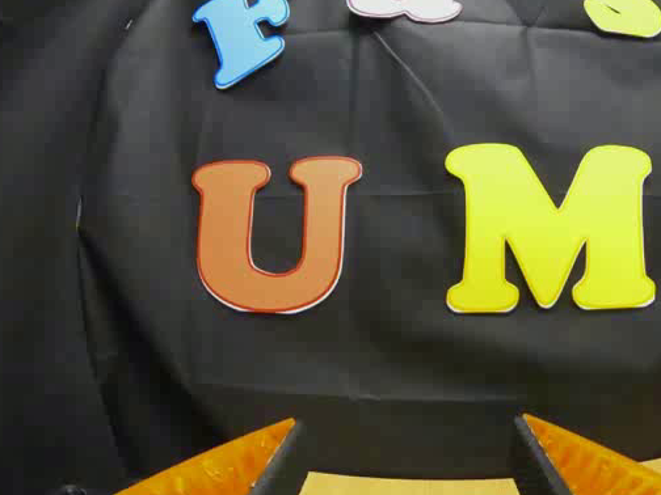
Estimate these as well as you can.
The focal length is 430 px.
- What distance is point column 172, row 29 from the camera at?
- 77.7 centimetres
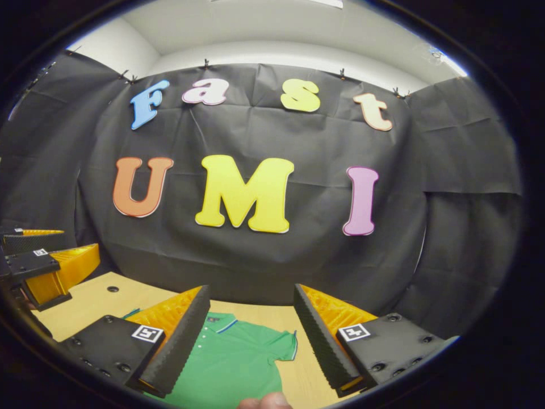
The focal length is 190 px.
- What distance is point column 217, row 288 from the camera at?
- 62.5 centimetres
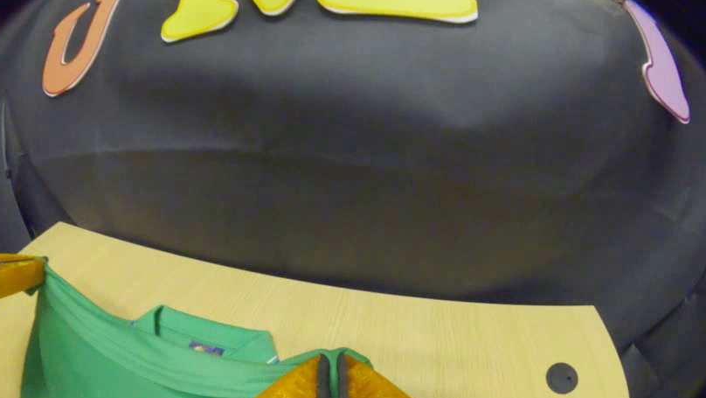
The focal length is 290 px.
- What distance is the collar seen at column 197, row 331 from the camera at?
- 23.4 centimetres
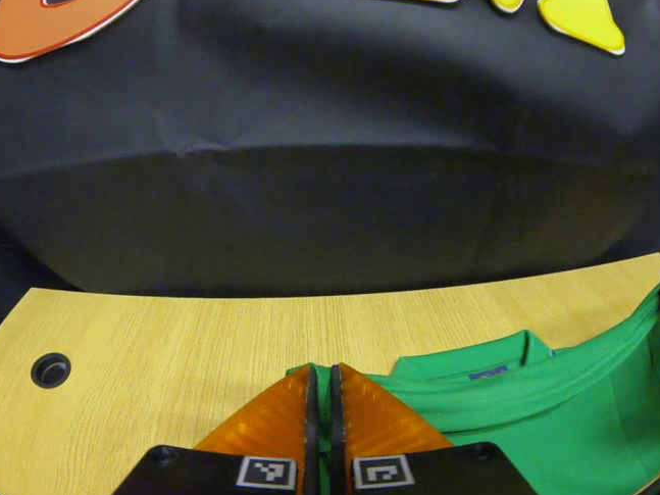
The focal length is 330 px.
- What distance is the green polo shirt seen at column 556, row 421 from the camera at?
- 17.3 centimetres
